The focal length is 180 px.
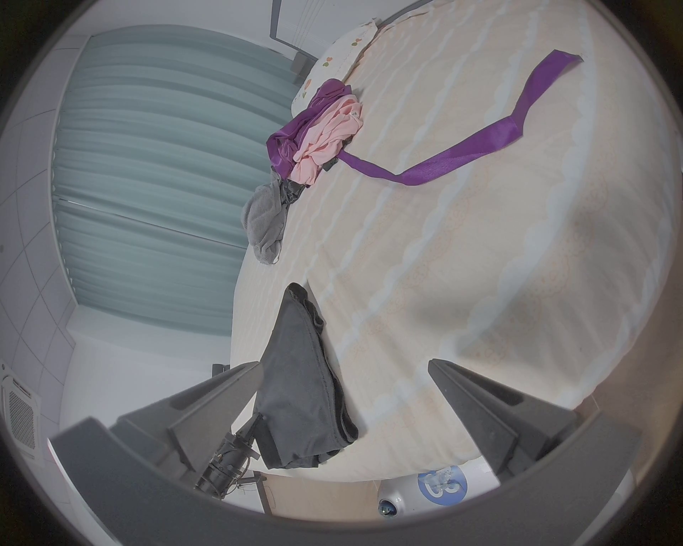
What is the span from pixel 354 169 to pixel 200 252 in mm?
1941

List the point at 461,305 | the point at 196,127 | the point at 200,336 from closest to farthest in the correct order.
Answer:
1. the point at 461,305
2. the point at 196,127
3. the point at 200,336

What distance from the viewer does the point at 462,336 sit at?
0.10m

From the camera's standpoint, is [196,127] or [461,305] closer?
[461,305]

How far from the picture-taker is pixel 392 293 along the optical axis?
159 millimetres

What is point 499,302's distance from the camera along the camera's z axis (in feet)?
0.29

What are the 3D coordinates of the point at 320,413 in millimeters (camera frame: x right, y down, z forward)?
(-23, 156, 175)

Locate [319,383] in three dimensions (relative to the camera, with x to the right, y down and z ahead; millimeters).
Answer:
(-24, 125, 191)

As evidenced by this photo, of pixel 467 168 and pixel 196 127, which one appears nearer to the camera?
pixel 467 168

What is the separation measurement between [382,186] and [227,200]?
1.67m

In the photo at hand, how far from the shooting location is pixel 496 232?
0.314 ft

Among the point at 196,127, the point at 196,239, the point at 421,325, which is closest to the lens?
the point at 421,325

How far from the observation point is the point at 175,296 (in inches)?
68.44

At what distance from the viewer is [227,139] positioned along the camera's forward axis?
1084 mm

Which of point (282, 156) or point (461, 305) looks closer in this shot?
point (461, 305)

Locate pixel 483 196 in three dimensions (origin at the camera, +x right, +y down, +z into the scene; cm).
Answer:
(10.1, -5.5, 10.5)

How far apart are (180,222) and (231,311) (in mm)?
1298

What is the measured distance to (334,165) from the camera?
0.33 meters

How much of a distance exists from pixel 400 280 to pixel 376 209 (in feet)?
0.30

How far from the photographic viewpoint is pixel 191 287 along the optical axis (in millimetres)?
1750

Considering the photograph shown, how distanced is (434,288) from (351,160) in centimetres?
25.1

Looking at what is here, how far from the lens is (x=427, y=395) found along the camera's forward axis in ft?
0.36

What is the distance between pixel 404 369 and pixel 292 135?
0.45 metres
